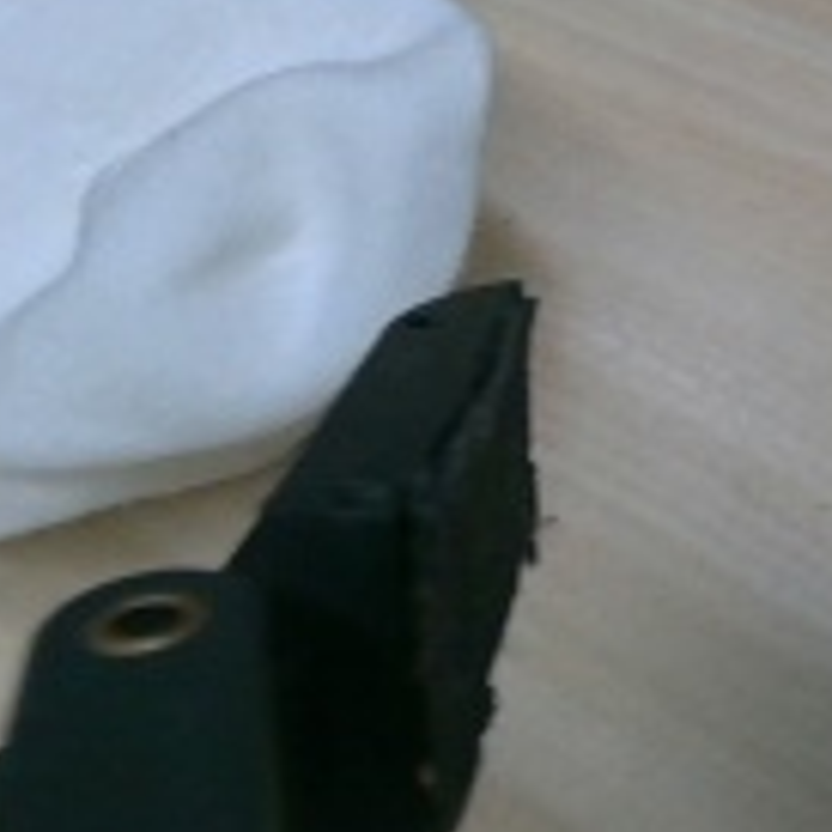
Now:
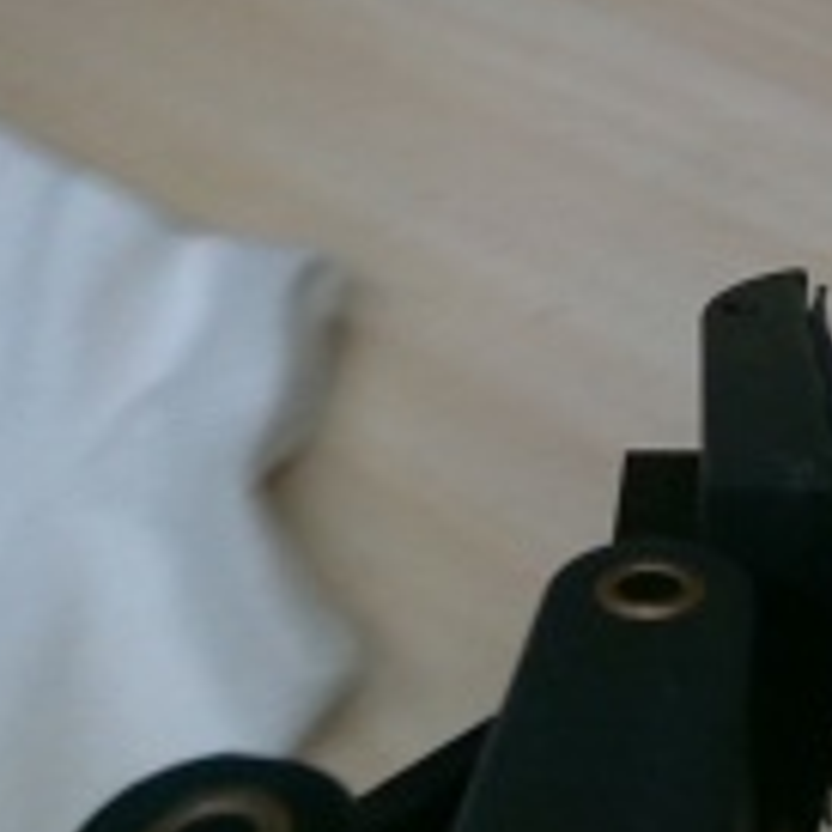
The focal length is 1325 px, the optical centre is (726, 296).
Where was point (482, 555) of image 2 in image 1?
hidden
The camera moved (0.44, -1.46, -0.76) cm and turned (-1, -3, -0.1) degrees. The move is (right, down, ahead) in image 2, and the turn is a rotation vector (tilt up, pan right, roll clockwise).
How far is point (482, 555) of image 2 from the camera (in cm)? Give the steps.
Same point in image 1: hidden, so can't triangulate
Estimated depth ≈ 15.9 cm
